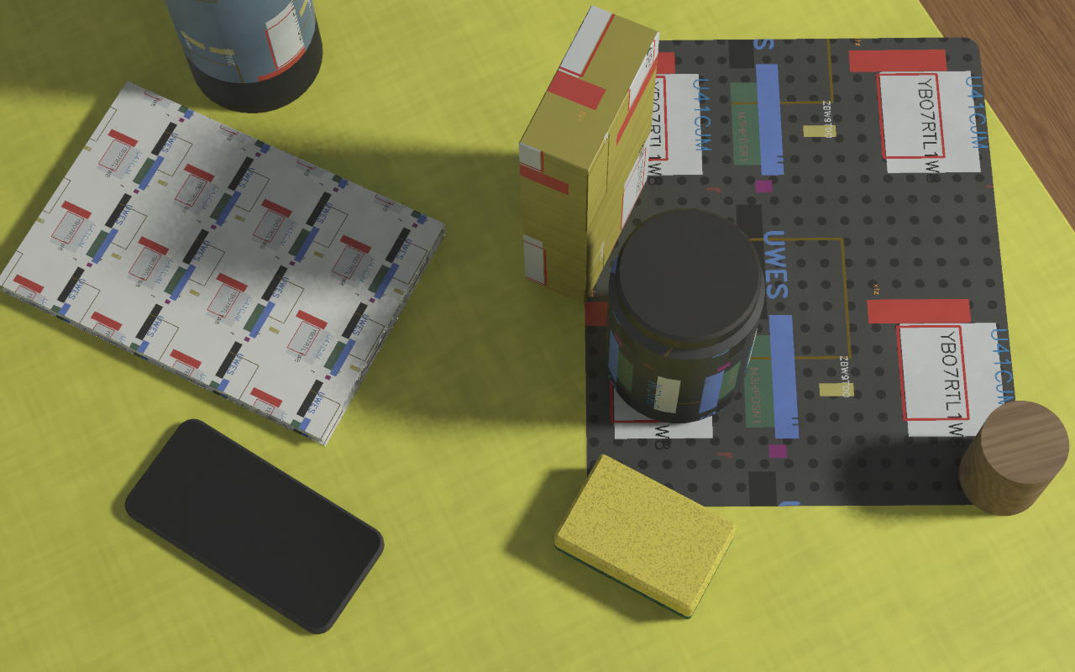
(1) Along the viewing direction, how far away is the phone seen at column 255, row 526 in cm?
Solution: 111.1
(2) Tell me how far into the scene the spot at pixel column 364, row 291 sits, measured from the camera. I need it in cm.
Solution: 116.1
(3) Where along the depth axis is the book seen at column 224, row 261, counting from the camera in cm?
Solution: 117.0
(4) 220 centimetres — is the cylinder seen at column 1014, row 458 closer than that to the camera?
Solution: Yes
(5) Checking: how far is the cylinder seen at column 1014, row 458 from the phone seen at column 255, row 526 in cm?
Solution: 44.2
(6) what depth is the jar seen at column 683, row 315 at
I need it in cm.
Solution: 102.1
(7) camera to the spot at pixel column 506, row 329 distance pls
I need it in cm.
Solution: 116.4
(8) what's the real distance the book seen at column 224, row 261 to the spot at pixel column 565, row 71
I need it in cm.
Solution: 27.6
